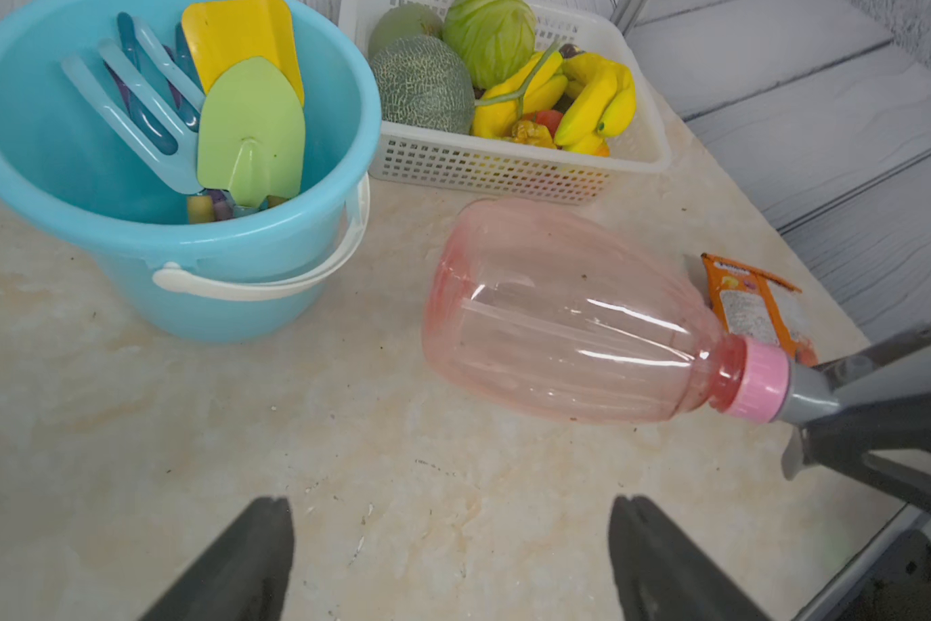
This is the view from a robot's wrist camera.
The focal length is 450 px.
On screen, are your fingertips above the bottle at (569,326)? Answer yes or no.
No.
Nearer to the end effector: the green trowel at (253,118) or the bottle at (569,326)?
bottle
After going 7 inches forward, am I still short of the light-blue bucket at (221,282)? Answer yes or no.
No.
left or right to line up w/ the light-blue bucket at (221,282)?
left
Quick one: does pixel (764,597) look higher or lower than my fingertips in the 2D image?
Lower.
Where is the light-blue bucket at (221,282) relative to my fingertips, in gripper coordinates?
Left: 4.3 inches, down: 1.2 inches, forward: 5.4 inches.
